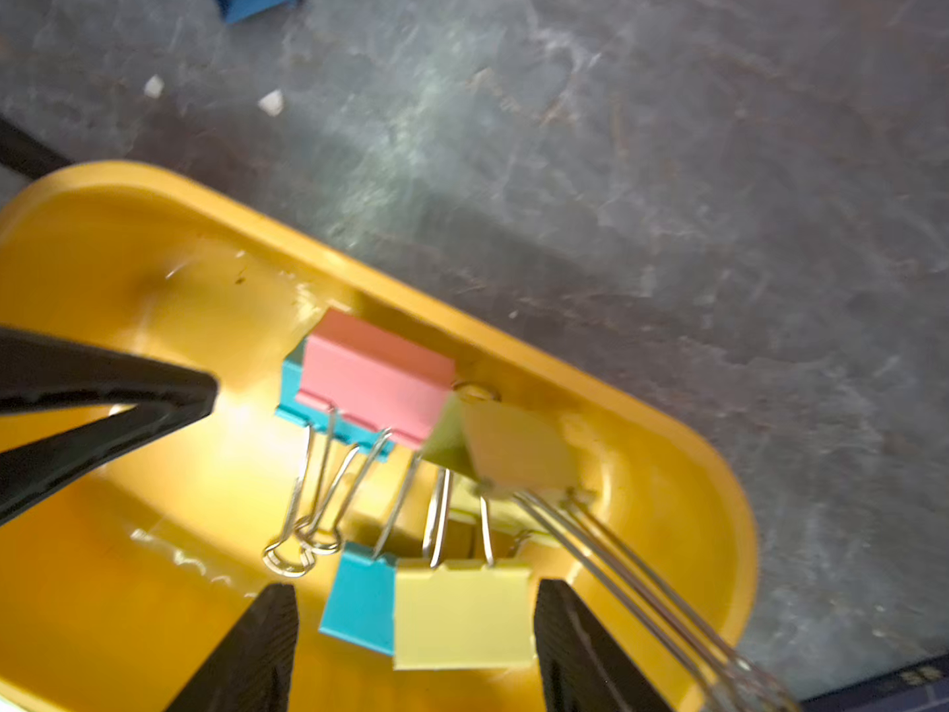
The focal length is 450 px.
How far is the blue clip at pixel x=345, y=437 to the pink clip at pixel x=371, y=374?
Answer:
4.7 centimeters.
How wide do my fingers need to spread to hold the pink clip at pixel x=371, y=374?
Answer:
3.6 centimeters.
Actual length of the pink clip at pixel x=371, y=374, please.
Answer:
5.2 centimeters.
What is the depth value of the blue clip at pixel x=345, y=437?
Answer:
18.9 centimeters.
